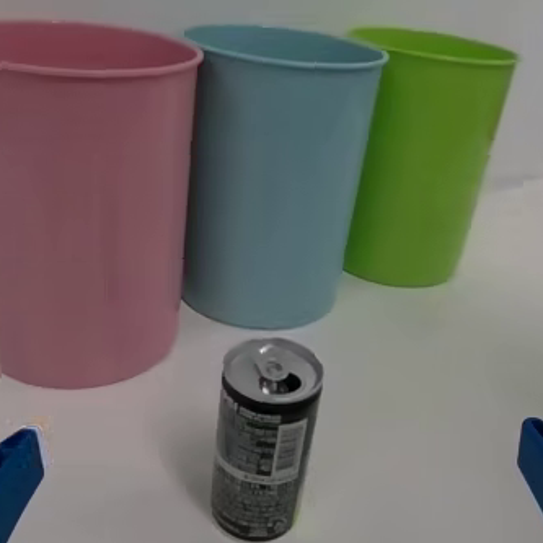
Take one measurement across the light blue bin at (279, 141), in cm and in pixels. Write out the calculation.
True size ~ 26.4 cm
Opposite edges: (284, 327), (286, 30)
Size in the image = sqrt((286 - 284)**2 + (327 - 30)**2) = 297 px
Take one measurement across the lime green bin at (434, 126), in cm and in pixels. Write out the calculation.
True size ~ 26.2 cm
Opposite edges: (402, 284), (436, 35)
Size in the image = sqrt((436 - 402)**2 + (284 - 35)**2) = 251 px
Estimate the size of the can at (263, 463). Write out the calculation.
True size ~ 11.2 cm
Opposite edges: (256, 539), (276, 338)
Size in the image = sqrt((276 - 256)**2 + (539 - 338)**2) = 202 px
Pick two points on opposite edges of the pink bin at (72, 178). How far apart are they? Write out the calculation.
True size ~ 26.5 cm
Opposite edges: (38, 383), (69, 23)
Size in the image = sqrt((69 - 38)**2 + (383 - 23)**2) = 361 px
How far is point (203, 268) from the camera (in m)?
0.53
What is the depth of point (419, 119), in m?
0.56
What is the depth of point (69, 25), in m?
0.47
